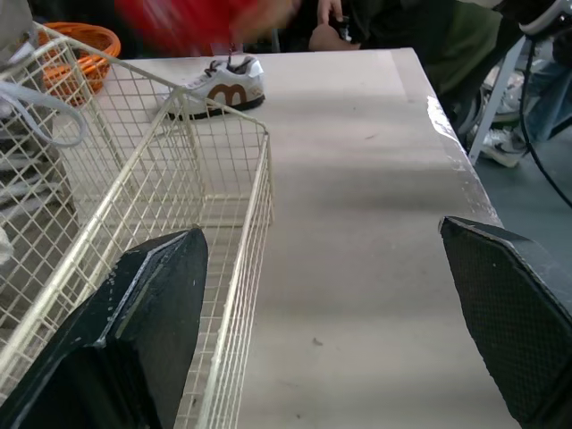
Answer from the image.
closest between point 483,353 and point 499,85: Point 483,353.
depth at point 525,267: 66 mm.
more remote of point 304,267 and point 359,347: Point 304,267.
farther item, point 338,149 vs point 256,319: Point 338,149.
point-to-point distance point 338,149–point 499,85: 1055 mm.
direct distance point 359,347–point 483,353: 186 mm.
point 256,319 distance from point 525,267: 233 mm.
